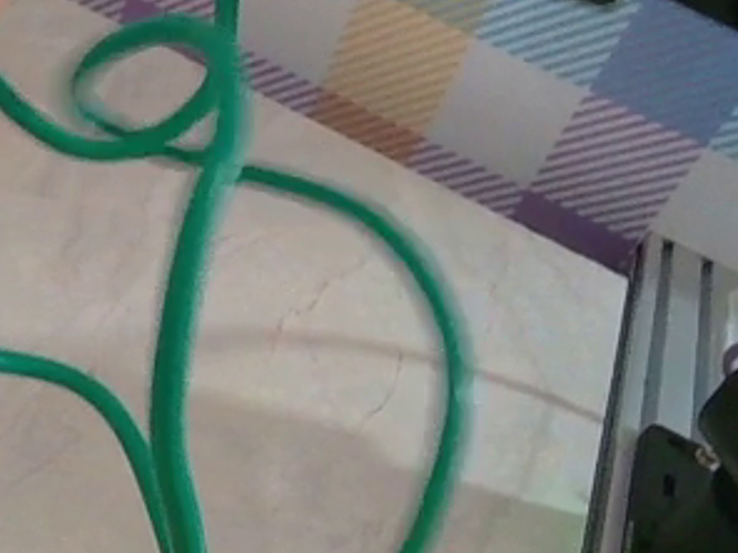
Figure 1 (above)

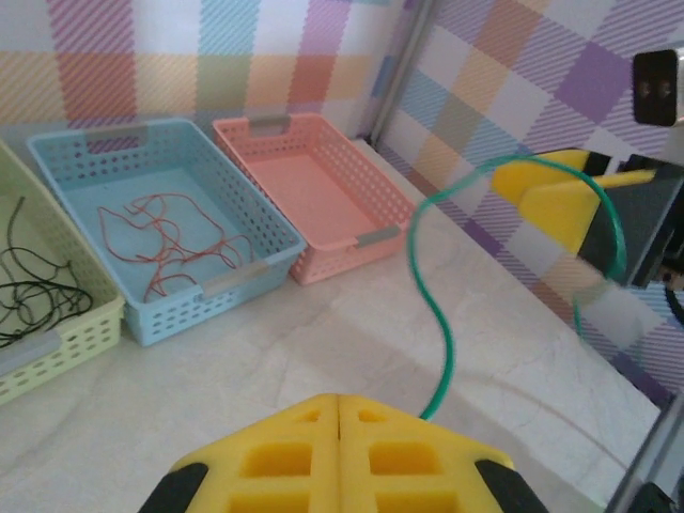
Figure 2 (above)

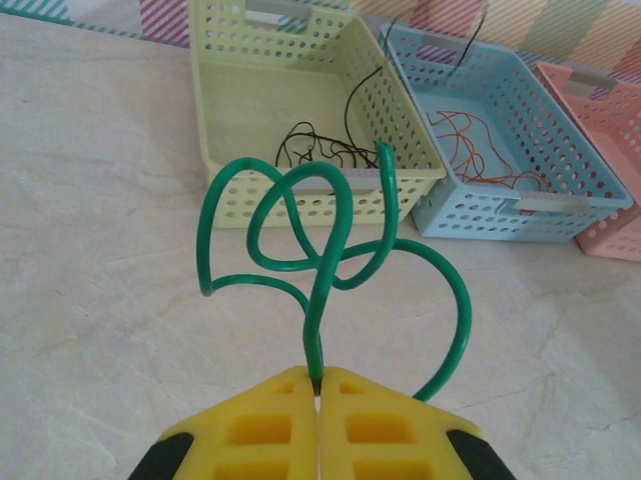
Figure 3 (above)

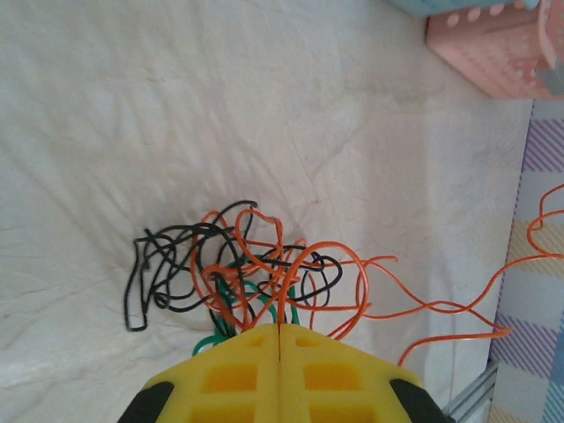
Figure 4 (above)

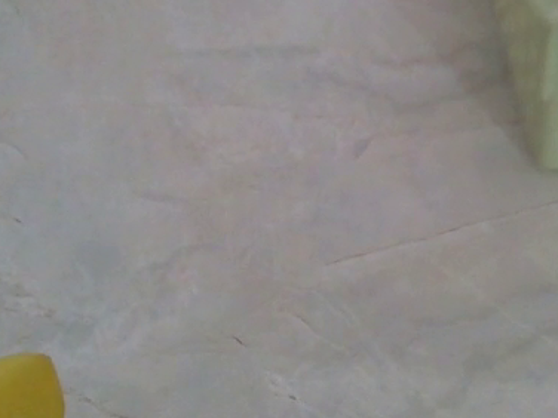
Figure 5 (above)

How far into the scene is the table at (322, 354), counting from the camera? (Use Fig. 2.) 50.1 cm.
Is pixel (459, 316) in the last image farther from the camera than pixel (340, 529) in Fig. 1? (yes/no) No.
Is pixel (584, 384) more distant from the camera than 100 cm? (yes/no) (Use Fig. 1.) No.
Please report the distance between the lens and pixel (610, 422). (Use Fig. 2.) 55.9 cm.
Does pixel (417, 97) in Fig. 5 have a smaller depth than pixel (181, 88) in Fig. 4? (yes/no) No.
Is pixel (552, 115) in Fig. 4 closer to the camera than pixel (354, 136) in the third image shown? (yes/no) No.
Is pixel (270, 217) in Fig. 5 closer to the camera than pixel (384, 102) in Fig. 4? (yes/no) Yes.
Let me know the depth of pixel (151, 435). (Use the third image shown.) 24.3 cm.
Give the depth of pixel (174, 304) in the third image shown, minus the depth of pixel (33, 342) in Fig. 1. -15.2 cm.
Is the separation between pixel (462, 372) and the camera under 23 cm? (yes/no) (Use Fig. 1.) No.
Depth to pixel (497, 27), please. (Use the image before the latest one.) 24.6 cm.
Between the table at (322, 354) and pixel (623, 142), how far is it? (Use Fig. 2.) 53.9 cm.
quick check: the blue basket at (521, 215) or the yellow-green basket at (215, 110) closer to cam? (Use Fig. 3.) The blue basket.
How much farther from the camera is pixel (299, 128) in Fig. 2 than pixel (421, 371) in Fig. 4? 32.2 cm.
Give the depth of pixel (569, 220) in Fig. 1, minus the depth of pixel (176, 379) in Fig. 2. 34.1 cm.
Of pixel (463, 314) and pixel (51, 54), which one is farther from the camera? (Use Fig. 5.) Pixel (51, 54).
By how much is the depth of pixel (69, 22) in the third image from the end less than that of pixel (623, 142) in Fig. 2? 11.3 cm.
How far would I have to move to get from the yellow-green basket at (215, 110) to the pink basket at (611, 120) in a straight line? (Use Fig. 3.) 61.5 cm.
